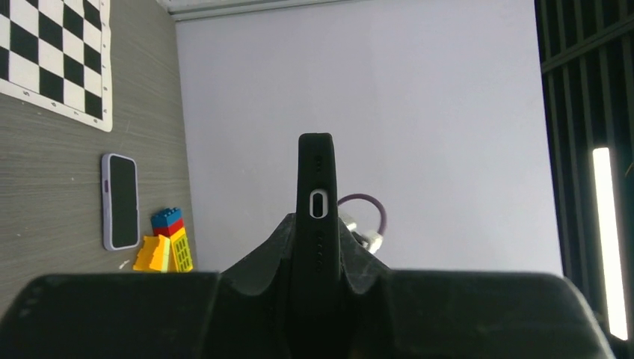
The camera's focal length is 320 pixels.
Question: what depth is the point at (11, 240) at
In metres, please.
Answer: Looks like 0.35 m.

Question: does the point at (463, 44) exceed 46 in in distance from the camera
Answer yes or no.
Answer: No

